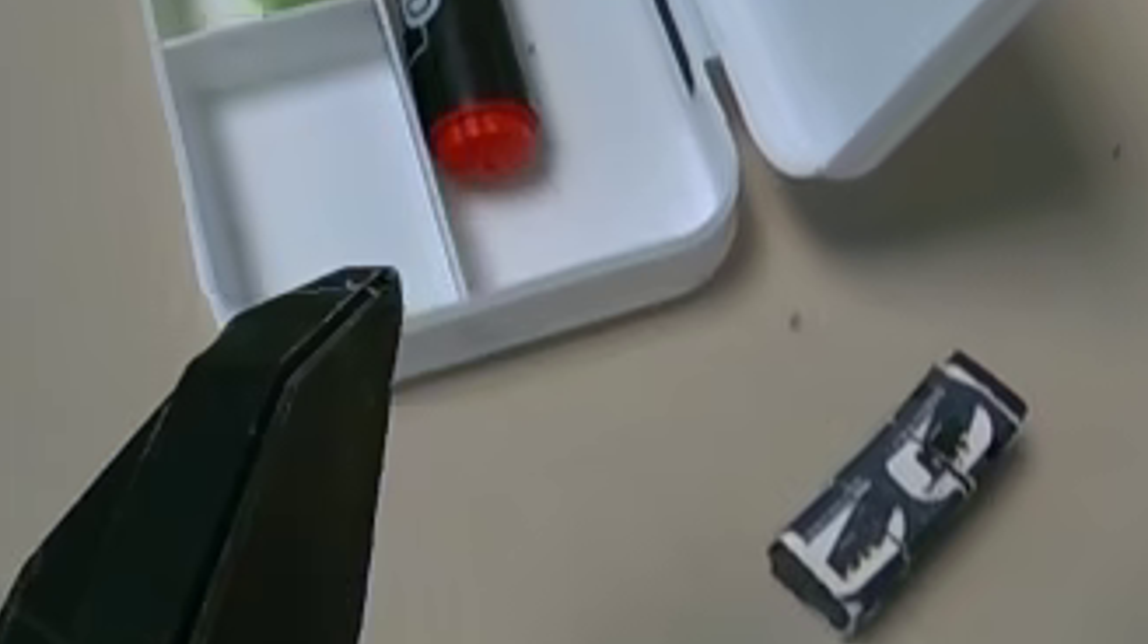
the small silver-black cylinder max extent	44 millimeters
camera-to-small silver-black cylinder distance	201 millimeters
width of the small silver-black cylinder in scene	16 millimeters
